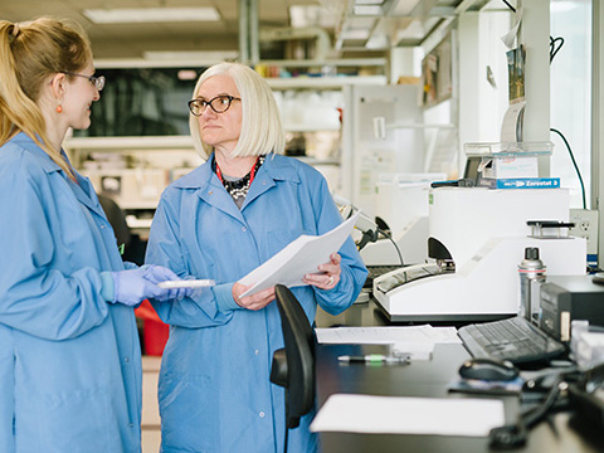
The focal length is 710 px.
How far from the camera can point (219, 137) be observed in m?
1.89

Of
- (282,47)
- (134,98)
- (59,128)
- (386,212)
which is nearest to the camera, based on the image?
(59,128)

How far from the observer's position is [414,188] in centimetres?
346

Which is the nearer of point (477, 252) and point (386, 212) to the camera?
point (477, 252)

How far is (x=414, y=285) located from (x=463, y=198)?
0.30 m

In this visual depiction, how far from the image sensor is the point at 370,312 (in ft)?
7.36

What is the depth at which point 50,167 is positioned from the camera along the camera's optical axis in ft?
4.96

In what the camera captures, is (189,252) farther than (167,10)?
No

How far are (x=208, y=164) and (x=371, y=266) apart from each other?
113cm

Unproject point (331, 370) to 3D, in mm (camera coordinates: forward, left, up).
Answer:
(1453, -60, -294)

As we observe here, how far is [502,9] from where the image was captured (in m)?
3.65

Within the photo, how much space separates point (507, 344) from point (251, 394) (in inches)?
26.1

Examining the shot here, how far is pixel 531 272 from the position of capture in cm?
181

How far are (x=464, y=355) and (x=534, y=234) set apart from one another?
23.4 inches

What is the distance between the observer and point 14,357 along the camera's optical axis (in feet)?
4.80

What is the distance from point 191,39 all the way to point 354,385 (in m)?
8.50

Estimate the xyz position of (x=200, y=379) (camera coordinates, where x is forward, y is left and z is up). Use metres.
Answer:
(1.81, 0.26, -0.39)

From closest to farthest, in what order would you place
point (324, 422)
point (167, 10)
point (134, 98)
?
point (324, 422) < point (134, 98) < point (167, 10)

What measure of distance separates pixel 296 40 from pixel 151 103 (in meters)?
2.51

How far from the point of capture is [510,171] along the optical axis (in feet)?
6.97

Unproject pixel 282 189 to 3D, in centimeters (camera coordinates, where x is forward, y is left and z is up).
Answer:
(191, 5, 10)

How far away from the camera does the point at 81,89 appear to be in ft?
5.34

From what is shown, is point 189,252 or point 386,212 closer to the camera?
point 189,252
